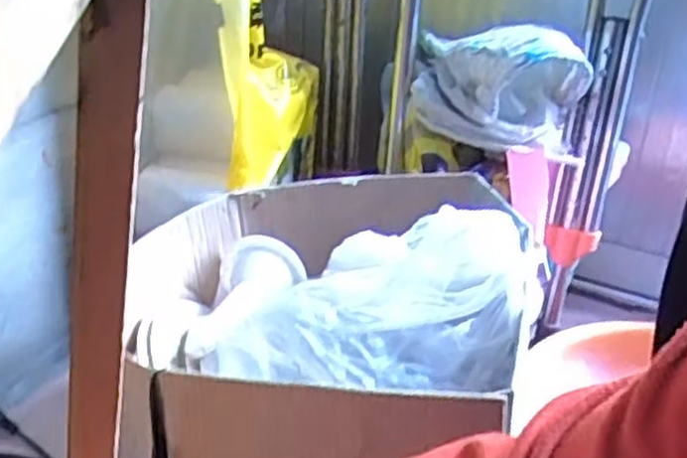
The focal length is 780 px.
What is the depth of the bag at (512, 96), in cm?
90.5
